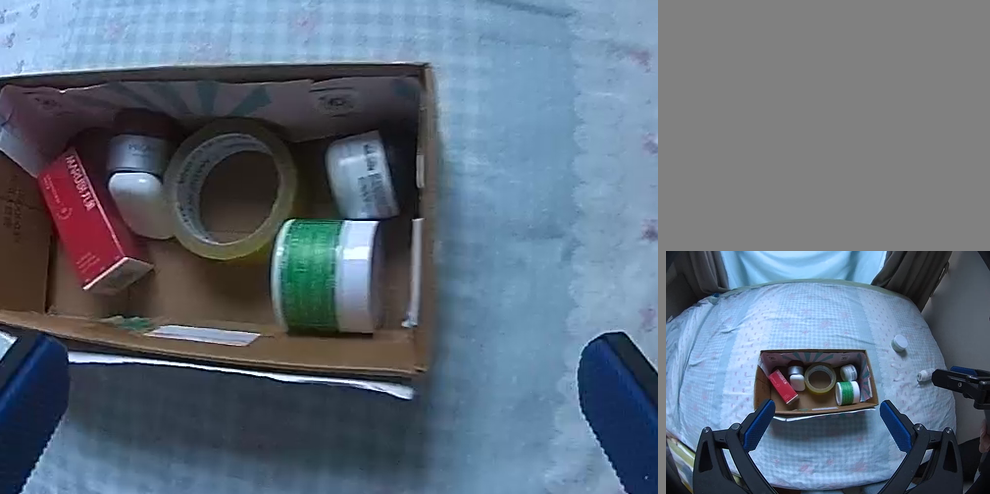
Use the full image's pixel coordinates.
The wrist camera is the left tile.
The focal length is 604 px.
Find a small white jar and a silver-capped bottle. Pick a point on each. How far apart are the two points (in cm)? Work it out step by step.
Small white jar: at (367, 172), depth ≈ 34.8 cm
Silver-capped bottle: at (137, 172), depth ≈ 39.4 cm
Offset in the image plane ≈ 15.1 cm
Depth offset = 39.4 − 34.8 = 4.6 cm
Total distance = √(offset in the image plane² + depth offset²) = √(15.1² + 4.6²) = 15.8 cm
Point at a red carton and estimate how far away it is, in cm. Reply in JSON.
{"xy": [88, 228], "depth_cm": 39.5}
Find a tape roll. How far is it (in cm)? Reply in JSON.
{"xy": [229, 188], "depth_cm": 42.3}
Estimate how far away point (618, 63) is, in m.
0.377
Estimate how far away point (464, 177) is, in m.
0.388
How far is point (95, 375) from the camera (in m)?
0.407
